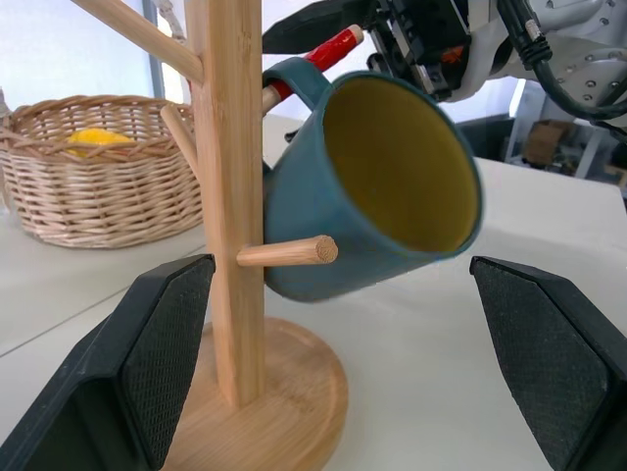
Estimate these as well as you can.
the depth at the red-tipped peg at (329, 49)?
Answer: approx. 16.5 cm
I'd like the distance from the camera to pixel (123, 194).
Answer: approx. 35.2 cm
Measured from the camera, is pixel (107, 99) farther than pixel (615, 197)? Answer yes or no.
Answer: no
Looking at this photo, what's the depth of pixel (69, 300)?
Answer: approx. 30.9 cm
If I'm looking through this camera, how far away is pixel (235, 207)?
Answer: approx. 16.2 cm
